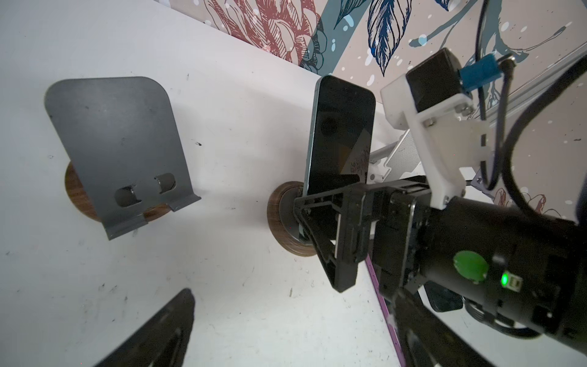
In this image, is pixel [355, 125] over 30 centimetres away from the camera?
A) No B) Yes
A
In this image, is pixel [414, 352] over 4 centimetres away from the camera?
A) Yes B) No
A
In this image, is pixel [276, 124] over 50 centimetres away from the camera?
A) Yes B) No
B
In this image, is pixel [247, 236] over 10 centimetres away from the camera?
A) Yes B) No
A
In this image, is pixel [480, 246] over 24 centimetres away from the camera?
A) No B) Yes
A
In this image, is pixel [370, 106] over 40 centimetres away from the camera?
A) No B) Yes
A
